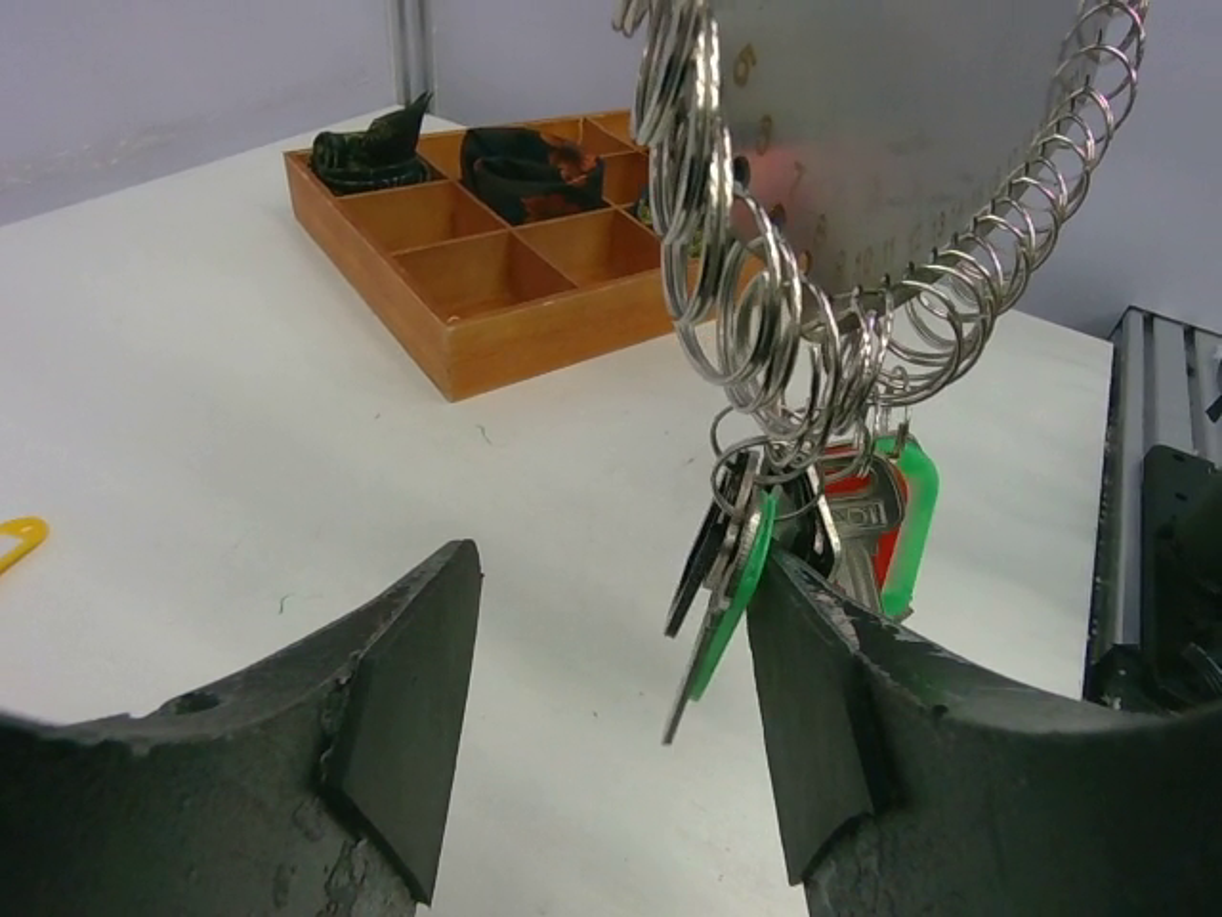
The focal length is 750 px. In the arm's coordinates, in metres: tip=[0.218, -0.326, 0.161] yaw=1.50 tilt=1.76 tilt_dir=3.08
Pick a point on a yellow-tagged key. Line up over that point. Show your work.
Yellow-tagged key: at (27, 530)
Spot straight below the gripper: (575, 864)
Offset right in the image ≈ -0.243 m
Offset up in the image ≈ 0.126 m
Image right, in the arm's axes = (cos(yaw), sin(yaw)) = (cos(1.50), sin(1.50)) = (0.071, 0.997)
Image up, in the arm's axes = (-sin(yaw), cos(yaw)) = (-0.997, 0.071)
Move = offset right × image right + offset up × image up = -0.243 × (0.071, 0.997) + 0.126 × (-0.997, 0.071) = (-0.143, -0.233) m
New position = tip + move = (0.218, -0.326) + (-0.143, -0.233) = (0.075, -0.559) m
Distance to move = √((-0.143)² + (-0.233)²) = 0.273 m
Lined up before moving (within 0.02 m)? 0.273 ≥ 0.02, so no
